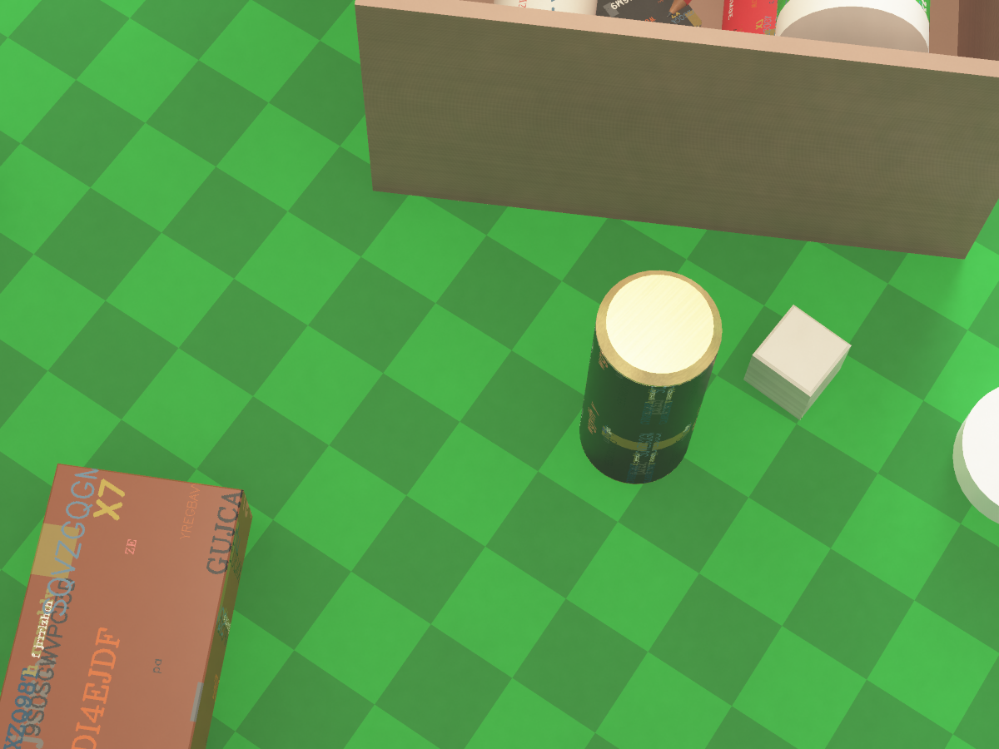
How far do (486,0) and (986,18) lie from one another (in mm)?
257

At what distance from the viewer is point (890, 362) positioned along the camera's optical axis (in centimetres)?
93.8

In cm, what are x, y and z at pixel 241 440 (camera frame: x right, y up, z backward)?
(-12.4, -3.2, -91.7)

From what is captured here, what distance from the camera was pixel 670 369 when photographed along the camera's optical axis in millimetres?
789

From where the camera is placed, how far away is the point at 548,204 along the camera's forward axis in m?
0.959

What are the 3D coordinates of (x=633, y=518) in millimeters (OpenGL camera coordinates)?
(63, -68, -905)

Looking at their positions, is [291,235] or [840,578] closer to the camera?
[840,578]

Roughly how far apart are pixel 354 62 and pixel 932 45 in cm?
30.3

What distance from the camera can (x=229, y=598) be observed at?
0.868 meters

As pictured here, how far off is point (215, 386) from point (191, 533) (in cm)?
9.6

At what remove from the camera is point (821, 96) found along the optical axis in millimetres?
834

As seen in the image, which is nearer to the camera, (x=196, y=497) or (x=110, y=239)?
(x=196, y=497)

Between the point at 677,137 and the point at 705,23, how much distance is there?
14.7cm

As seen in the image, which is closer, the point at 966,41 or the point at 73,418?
the point at 73,418

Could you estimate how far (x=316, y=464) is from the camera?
91.3cm

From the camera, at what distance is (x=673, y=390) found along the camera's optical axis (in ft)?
2.616

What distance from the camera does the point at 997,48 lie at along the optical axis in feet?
2.957

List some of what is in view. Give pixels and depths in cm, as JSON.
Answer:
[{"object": "block", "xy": [797, 362], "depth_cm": 90.0}]
